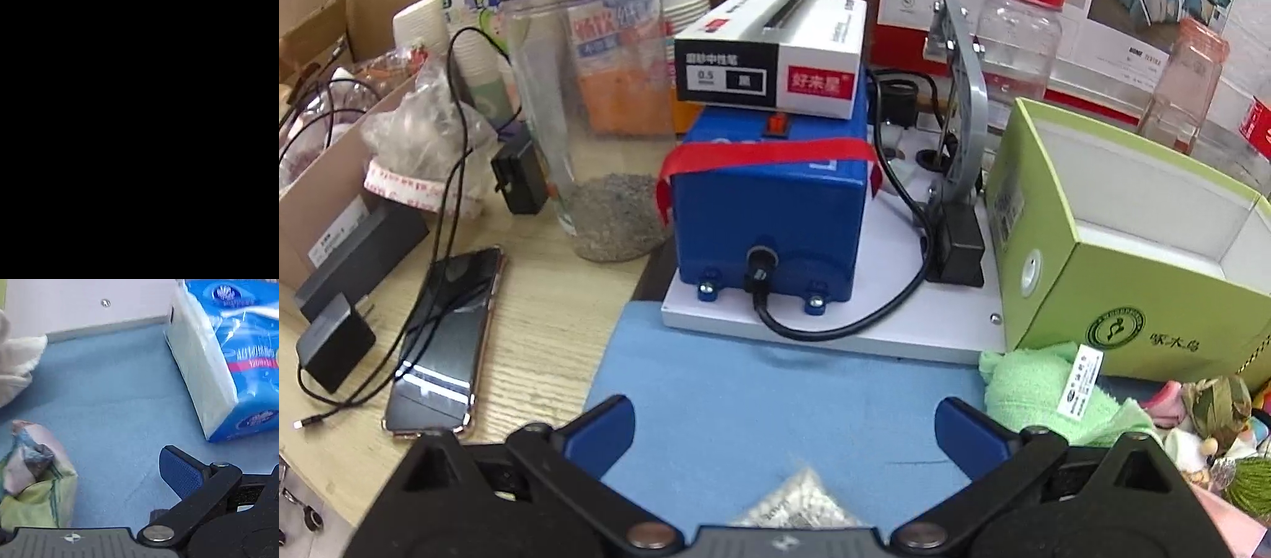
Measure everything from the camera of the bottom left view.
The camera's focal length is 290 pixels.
From the camera, how far is the spot at pixel (69, 403)?
(A) 33 cm (B) 19 cm (C) 58 cm (D) 103 cm
(B) 19 cm
What is the Euclidean distance between the blue tissue pack near (264, 356) and the crumpled patterned cloth near (32, 476)?
(A) 13 cm (B) 29 cm (C) 6 cm
(A) 13 cm
between the spot at pixel (162, 443) and the blue tissue pack near (264, 356) which is further from camera
(A) the spot at pixel (162, 443) (B) the blue tissue pack near (264, 356)
(A) the spot at pixel (162, 443)
In this picture, how far from the camera is the crumpled patterned cloth near (32, 476)?
(A) 8 cm (B) 13 cm
(B) 13 cm
How far away does the spot at pixel (249, 326) sit from the point where this was shot?
(A) 8 cm (B) 16 cm
(B) 16 cm
camera to the spot at pixel (113, 392) distance pls
(A) 41 cm (B) 20 cm
(B) 20 cm
